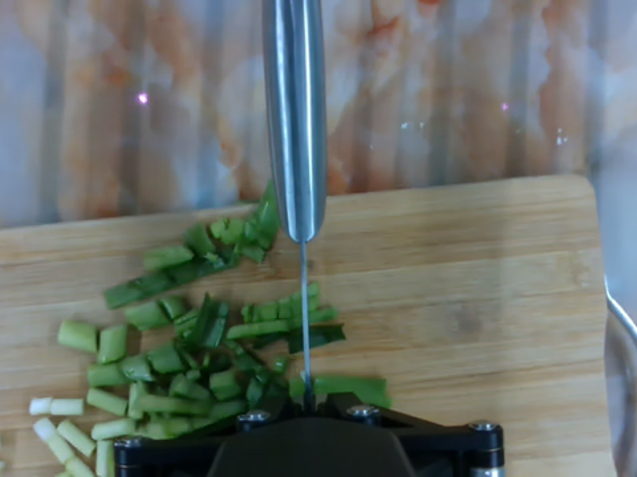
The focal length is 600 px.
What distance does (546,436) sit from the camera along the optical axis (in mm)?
296

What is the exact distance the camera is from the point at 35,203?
0.311 meters

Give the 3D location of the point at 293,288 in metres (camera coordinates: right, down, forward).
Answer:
(-0.012, 0.025, 0.296)

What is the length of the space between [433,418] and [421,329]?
0.044 meters

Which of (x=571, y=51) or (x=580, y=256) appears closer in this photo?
(x=580, y=256)

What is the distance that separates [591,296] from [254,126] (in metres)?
0.190

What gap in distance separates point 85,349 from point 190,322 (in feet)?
0.171

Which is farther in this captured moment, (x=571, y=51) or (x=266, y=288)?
(x=571, y=51)

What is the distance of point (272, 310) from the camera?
0.966ft

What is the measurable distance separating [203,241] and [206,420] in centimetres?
8.6

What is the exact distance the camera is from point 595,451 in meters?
0.296

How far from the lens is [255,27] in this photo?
0.315 metres

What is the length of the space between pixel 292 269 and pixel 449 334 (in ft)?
0.275

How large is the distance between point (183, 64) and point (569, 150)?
8.14 inches

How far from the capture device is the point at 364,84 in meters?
0.315

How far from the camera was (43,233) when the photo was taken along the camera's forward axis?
294mm

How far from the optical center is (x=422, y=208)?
11.72 inches

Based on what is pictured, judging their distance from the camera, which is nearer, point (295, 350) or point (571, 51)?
point (295, 350)

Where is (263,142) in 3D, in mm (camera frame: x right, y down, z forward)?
(-29, -50, 314)

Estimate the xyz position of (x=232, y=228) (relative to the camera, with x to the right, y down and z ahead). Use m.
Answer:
(-0.042, -0.005, 0.293)

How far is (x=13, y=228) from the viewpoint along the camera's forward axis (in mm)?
311
